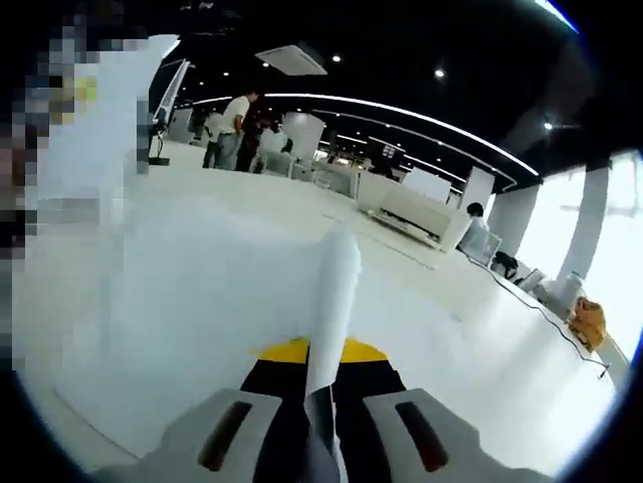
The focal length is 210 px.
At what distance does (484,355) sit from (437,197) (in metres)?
0.832

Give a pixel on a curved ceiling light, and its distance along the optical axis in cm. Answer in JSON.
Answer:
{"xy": [402, 111], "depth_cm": 335.4}

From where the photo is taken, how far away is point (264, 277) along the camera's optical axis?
0.173m

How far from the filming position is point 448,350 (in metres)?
0.152

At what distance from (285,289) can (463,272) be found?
510 mm

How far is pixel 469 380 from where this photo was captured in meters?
0.117

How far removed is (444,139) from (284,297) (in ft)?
17.982

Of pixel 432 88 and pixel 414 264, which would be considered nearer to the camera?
pixel 414 264

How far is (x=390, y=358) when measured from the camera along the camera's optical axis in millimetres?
129

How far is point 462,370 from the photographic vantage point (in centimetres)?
12.8

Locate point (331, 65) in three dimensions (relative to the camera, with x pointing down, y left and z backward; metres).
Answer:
(-3.079, -0.154, -2.674)

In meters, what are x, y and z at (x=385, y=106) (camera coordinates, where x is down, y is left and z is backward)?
(-2.777, -1.265, -3.443)

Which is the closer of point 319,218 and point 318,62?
point 319,218

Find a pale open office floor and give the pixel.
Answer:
(502, 352)

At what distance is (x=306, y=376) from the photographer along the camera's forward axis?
7.4 cm

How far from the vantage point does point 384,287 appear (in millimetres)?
235

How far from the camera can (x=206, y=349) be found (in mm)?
88

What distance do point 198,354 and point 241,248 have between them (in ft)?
0.442
